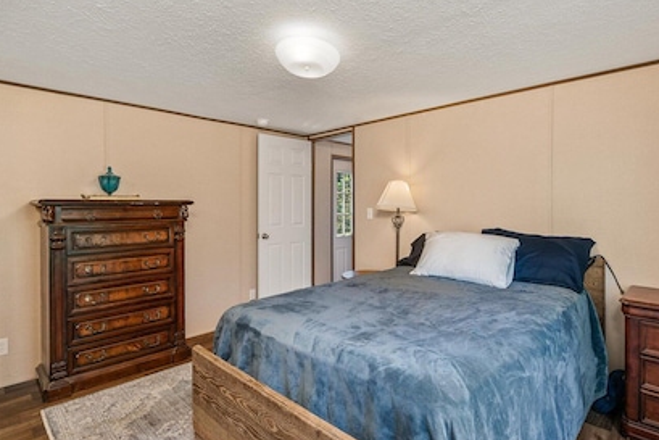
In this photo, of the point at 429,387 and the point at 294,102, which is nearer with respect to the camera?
the point at 429,387

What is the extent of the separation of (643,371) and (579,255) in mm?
716

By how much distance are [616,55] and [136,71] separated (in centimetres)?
310

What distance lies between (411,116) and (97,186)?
9.52 ft

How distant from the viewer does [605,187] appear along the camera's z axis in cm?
244

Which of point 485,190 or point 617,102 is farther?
point 485,190

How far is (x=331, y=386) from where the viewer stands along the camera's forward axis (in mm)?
1431

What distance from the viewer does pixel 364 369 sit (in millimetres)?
1339

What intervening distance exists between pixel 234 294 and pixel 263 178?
4.33 ft

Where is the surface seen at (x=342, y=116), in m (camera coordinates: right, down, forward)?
(0.15, -1.07, 3.75)

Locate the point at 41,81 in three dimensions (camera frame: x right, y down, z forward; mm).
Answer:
(-2093, -1029, 2811)

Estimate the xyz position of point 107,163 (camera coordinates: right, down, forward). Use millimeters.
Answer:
(-1900, -505, 3326)

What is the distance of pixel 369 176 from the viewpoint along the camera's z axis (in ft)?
13.3

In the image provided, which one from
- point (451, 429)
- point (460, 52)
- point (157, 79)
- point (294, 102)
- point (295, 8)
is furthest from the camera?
point (294, 102)

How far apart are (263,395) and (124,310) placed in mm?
1927

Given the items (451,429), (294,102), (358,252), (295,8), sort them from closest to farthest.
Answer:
1. (451,429)
2. (295,8)
3. (294,102)
4. (358,252)

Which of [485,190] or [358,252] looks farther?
[358,252]

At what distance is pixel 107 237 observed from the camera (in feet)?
9.43

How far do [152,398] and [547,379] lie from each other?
2.42 metres

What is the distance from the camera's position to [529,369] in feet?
4.58

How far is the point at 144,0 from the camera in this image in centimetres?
164

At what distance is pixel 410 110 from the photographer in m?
3.50

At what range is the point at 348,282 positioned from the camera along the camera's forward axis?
244 centimetres
